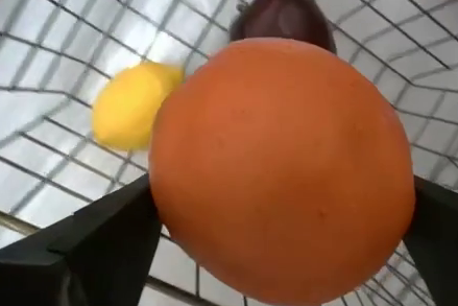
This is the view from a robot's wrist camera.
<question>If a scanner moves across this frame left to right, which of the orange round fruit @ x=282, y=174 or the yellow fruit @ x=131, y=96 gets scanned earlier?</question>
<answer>The yellow fruit</answer>
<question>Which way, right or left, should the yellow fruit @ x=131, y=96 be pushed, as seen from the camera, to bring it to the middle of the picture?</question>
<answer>Right</answer>
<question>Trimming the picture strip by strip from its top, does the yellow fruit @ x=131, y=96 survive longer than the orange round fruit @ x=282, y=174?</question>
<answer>No</answer>
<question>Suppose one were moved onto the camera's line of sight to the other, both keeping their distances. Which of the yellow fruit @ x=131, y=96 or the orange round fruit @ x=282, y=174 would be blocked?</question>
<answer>The yellow fruit</answer>
